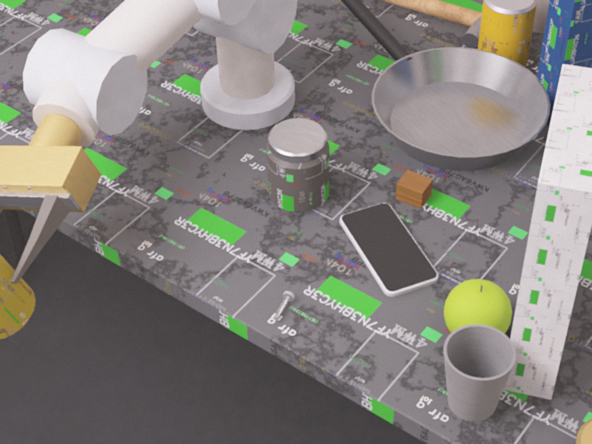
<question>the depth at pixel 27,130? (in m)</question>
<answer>1.57 meters.</answer>
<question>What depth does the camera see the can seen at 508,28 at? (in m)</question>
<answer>1.59 meters.</answer>
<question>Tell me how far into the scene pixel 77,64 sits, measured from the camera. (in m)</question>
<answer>1.31 meters.</answer>
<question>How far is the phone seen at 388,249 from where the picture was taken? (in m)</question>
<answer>1.38 meters.</answer>
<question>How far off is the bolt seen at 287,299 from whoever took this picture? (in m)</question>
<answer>1.33 meters.</answer>
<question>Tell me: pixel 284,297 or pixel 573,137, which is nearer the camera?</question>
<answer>Pixel 573,137.</answer>
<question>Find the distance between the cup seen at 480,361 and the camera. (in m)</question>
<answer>1.22 meters.</answer>
